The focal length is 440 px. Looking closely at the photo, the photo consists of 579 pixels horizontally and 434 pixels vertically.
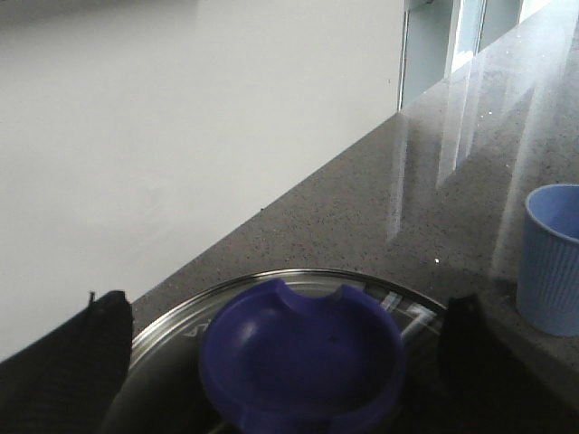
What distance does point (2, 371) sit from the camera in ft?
0.242

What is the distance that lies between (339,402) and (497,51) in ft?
3.535

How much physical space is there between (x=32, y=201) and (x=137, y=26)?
0.502 feet

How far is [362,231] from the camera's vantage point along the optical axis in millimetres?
506

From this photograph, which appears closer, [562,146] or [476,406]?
[476,406]

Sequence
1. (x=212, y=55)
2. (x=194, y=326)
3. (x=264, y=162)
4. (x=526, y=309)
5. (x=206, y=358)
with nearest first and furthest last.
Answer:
(x=206, y=358)
(x=194, y=326)
(x=526, y=309)
(x=212, y=55)
(x=264, y=162)

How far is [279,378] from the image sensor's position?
5.43 inches

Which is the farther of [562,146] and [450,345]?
[562,146]

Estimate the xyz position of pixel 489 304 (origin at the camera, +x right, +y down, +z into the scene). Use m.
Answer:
(0.180, 0.095, 0.405)

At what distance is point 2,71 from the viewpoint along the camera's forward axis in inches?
11.25

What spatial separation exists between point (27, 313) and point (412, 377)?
30.8cm

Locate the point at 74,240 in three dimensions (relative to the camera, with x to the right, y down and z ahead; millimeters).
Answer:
(-174, 34, 363)

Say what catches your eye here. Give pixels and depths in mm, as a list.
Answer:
- lid knob (302, 357): 143 mm

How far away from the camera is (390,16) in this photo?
65.5 centimetres

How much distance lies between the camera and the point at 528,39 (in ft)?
3.573

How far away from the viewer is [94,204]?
0.366 metres

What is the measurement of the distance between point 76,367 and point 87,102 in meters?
0.294

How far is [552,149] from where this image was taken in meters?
0.630
